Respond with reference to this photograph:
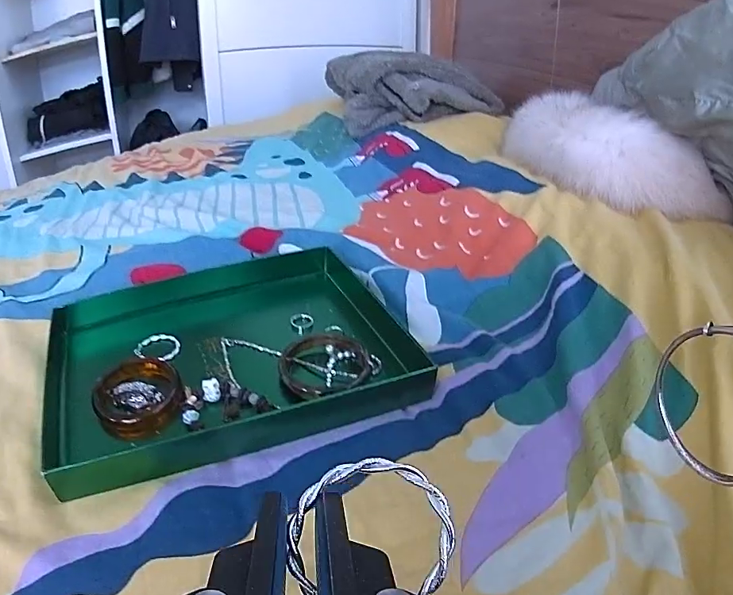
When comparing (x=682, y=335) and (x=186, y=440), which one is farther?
(x=682, y=335)

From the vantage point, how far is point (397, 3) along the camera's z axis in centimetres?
150.3

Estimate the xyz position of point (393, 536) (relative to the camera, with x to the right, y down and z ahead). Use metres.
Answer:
(0.020, 0.148, 0.279)

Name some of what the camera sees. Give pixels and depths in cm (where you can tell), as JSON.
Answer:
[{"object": "white fur cushion", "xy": [607, 166], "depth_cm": 50.1}, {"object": "amber bangle", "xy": [136, 402]}, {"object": "green tray", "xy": [87, 470], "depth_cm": 26.9}, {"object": "brown bangle", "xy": [314, 374]}, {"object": "twisted silver bangle", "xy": [437, 525]}, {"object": "thin silver hoop bangle", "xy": [687, 454]}]

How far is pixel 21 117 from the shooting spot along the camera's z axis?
4.487ft

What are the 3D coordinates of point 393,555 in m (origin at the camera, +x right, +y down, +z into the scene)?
(0.020, 0.155, 0.267)

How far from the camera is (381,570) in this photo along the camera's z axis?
0.283ft

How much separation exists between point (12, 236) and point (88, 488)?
0.594 meters

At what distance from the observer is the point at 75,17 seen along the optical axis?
1.364m

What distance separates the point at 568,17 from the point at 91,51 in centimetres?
174.7

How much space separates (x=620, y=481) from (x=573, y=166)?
1.224 feet

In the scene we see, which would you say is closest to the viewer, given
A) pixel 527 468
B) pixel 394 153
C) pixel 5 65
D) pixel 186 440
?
pixel 186 440

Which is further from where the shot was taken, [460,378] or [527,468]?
[460,378]

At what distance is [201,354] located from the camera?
0.417 m

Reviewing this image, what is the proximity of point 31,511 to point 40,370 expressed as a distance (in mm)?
163

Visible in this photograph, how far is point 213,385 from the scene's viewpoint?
0.366m

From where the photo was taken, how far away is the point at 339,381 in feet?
1.308

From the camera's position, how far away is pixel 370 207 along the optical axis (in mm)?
691
